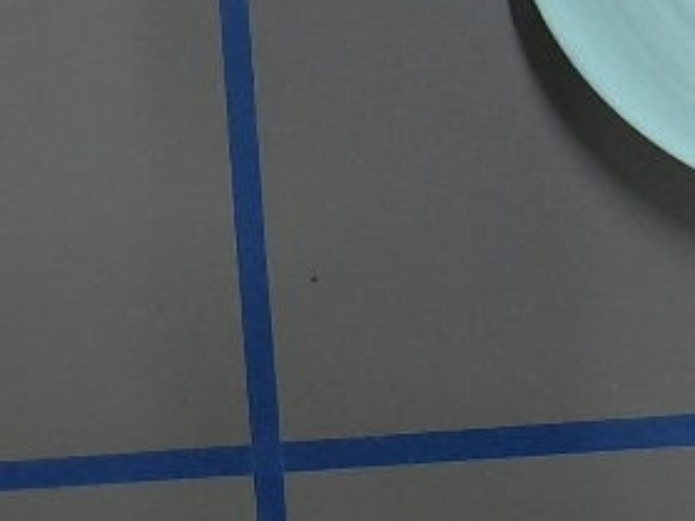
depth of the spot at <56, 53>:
16 inches.
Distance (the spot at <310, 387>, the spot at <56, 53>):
6 inches.
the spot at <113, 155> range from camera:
16 inches.
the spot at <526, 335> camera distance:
15 inches.
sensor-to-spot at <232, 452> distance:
15 inches.
